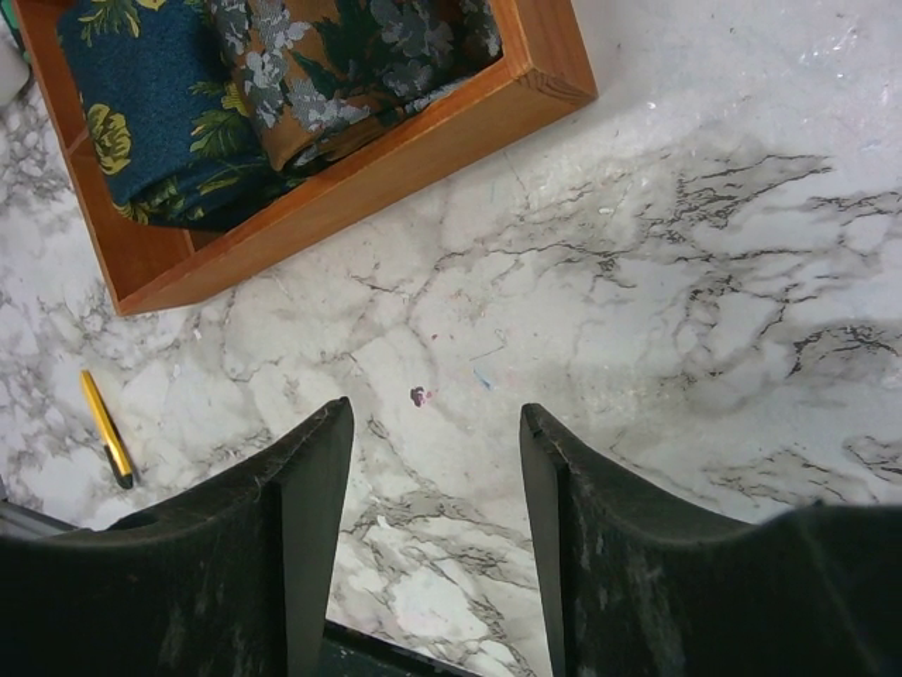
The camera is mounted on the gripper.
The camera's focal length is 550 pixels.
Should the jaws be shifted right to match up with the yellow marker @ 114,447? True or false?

false

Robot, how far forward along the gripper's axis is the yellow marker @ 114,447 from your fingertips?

approx. 133mm

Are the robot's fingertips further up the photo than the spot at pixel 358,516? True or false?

true

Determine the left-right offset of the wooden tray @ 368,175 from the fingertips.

23mm to the left

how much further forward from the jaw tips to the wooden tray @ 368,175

approx. 80mm

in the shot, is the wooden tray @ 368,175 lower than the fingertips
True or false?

false

